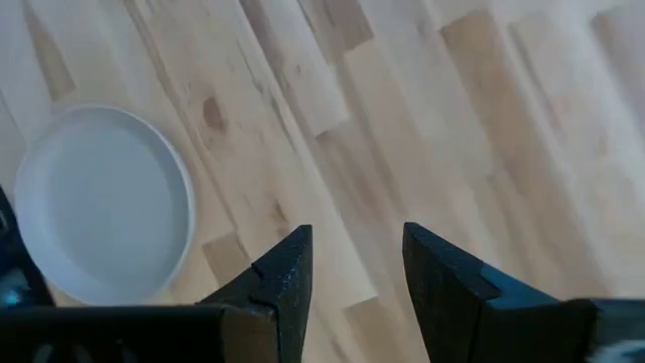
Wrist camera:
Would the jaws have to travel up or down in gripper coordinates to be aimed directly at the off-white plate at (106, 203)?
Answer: down
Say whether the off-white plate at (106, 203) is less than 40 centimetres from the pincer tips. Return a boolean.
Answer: true
